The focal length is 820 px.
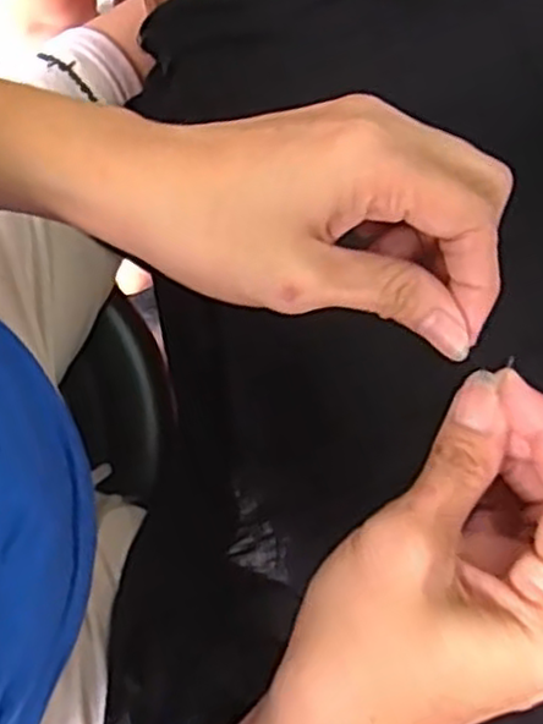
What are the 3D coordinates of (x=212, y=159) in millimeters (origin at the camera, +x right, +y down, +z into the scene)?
(-19, -65, 250)

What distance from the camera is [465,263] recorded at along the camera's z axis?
263 millimetres

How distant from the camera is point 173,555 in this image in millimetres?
565

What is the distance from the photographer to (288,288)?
0.845 feet

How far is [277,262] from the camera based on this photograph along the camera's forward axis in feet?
0.823

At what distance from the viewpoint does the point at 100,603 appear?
1.652 feet

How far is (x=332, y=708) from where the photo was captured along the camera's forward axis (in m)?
0.258

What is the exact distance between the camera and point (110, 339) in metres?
0.599

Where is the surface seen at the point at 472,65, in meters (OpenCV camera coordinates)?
(0.107, -0.159, 0.421)

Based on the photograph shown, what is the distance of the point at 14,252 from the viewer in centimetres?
49.6

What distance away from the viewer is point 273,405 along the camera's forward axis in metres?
0.554

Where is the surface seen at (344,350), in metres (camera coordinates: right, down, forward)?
(0.046, -0.012, 0.541)
